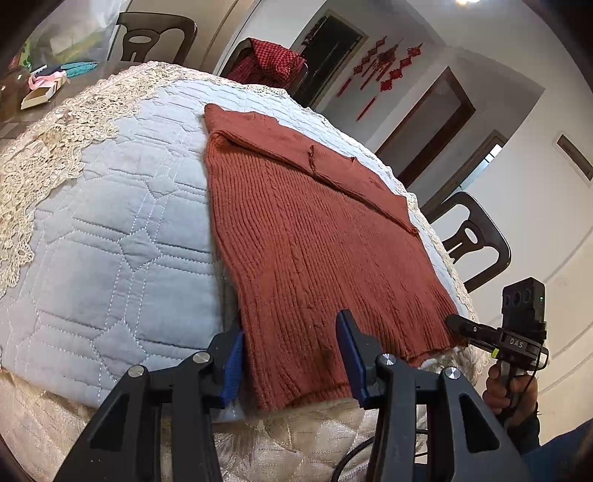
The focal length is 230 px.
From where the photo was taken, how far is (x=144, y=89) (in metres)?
0.233

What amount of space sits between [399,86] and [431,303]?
8.956ft

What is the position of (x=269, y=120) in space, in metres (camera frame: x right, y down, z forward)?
(-0.038, -0.217, 0.323)

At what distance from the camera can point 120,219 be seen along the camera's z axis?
0.113 m

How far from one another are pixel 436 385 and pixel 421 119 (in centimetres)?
335.7

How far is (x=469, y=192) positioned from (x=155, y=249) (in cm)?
180.9

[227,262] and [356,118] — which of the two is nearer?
[227,262]

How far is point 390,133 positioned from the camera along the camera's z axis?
85.06 inches

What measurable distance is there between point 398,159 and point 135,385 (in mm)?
3445

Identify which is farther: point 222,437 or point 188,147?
point 188,147

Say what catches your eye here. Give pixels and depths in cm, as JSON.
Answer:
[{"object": "pale blue quilted cover", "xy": [111, 230], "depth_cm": 10.5}, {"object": "rust-red knitted sweater", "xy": [315, 237], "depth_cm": 19.4}]

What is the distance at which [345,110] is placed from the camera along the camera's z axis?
2.643m

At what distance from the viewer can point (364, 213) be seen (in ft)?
0.941

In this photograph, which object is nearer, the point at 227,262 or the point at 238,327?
the point at 238,327

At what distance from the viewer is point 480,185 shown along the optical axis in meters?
1.146

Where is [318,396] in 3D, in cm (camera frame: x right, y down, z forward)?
(1.4, 8.0, 11.0)

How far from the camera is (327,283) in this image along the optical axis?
166 millimetres

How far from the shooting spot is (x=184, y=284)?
116 mm
